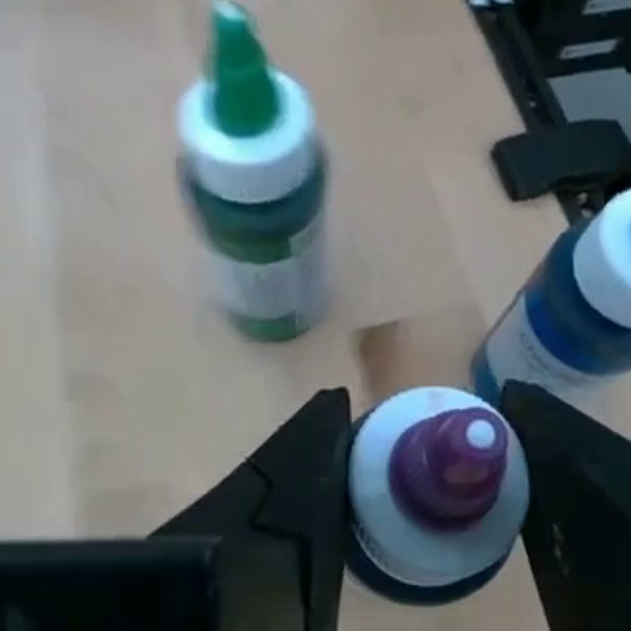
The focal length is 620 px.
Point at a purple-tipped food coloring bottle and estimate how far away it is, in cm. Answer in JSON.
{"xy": [438, 488], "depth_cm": 7.5}
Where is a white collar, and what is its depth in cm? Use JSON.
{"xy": [379, 515], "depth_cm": 8.0}
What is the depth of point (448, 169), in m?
0.24
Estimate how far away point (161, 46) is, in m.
0.26
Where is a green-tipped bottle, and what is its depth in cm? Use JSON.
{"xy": [249, 171], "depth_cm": 12.2}
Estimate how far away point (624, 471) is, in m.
0.07
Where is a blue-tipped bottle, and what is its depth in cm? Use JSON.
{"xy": [618, 297], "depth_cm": 12.2}
